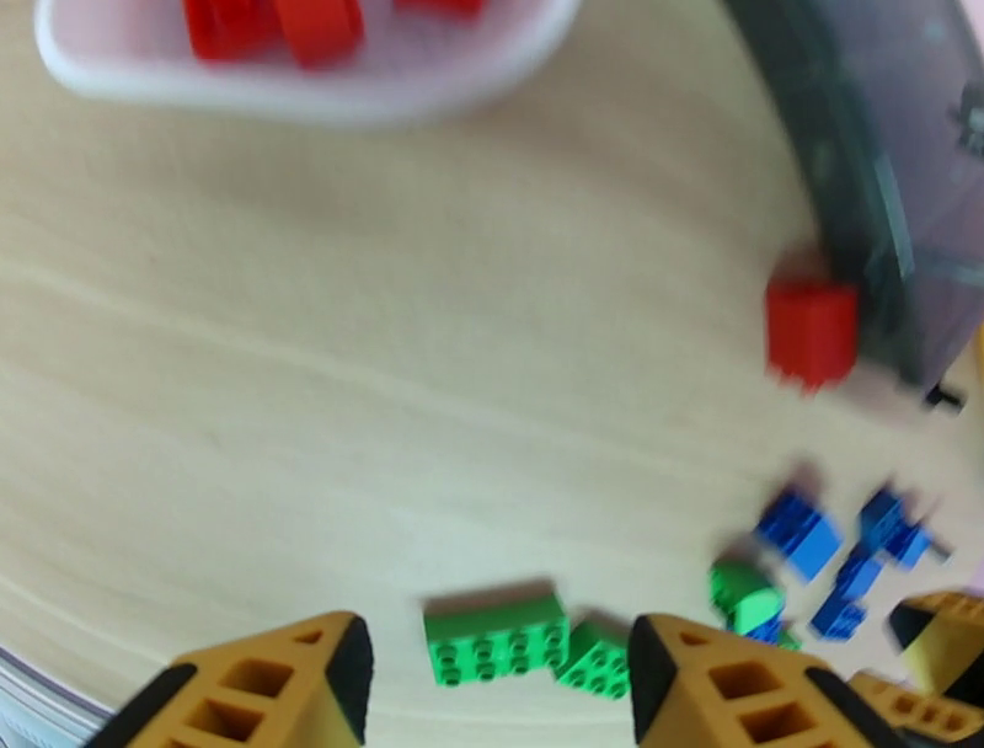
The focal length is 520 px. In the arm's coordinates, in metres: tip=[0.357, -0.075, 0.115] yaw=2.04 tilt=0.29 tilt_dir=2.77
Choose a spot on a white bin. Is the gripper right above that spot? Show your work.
White bin: pixel (309, 106)
Where the gripper would land: (437, 432)
Gap right in the picture ~ -0.035 m
Gap up in the picture ~ 0.103 m
Picture right, in the arm's axes = (cos(yaw), sin(yaw)) = (cos(2.04), sin(2.04)) = (-0.452, 0.892)
Picture up, in the arm's axes = (-sin(yaw), cos(yaw)) = (-0.892, -0.452)
Move = gap right * picture right + gap up * picture up = -0.035 * (-0.452, 0.892) + 0.103 * (-0.892, -0.452) = (-0.076, -0.078) m
New position = tip + move = (0.357, -0.075) + (-0.076, -0.078) = (0.281, -0.153) m
Length of the move = sqrt((-0.076)**2 + (-0.078)**2) = 0.109 m
Lined up (within 0.02 m)? 0.109 >= 0.02, so no
